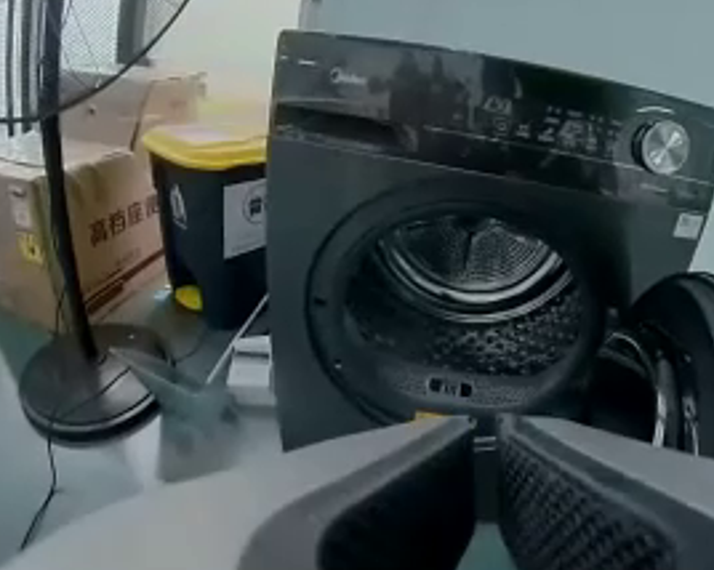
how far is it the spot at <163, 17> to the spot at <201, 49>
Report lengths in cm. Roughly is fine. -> 27 centimeters.
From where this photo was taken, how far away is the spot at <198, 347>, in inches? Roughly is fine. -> 49 inches.
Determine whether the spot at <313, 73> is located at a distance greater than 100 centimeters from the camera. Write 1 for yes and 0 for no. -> 0
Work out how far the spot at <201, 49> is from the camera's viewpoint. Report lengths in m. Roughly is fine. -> 1.64 meters.
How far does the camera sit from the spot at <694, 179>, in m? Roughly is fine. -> 0.37 meters.
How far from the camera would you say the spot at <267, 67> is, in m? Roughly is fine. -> 1.58 meters.
